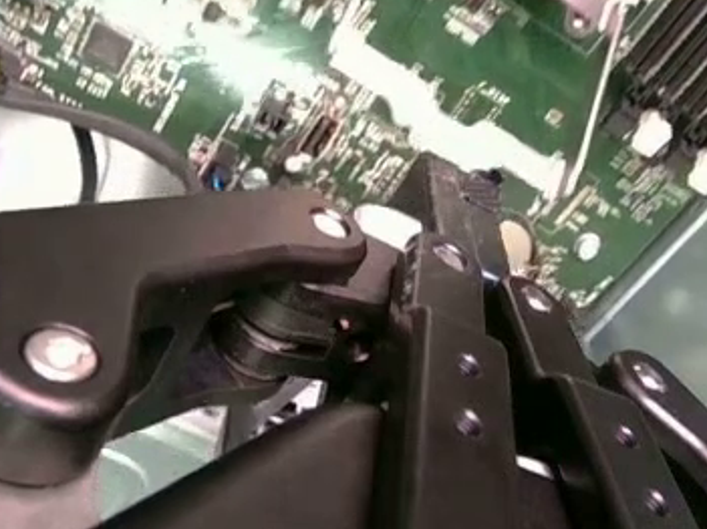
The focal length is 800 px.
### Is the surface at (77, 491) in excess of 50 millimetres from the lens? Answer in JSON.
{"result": true}

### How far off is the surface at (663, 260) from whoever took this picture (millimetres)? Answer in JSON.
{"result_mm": 234}

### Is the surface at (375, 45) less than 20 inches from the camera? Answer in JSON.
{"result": true}

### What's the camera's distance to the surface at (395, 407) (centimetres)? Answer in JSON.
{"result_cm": 8.7}

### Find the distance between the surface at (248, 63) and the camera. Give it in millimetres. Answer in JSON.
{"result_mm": 213}

